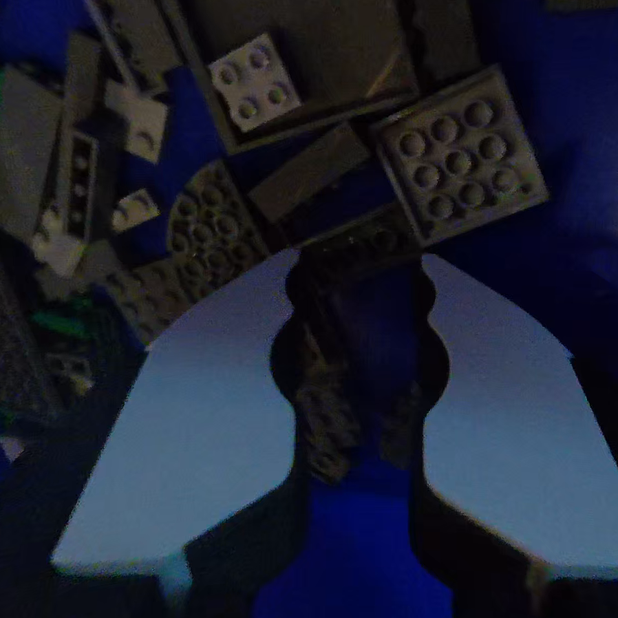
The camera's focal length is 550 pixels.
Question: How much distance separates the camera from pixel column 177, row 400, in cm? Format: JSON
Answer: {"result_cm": 8.7}

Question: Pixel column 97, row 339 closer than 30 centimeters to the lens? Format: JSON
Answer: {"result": true}

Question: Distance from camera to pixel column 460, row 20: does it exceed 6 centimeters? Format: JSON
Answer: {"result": true}

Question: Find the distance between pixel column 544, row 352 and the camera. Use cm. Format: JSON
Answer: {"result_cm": 9.1}

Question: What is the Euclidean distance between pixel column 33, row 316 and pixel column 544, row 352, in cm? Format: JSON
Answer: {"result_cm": 15.5}

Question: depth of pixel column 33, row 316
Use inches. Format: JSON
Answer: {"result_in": 7.2}

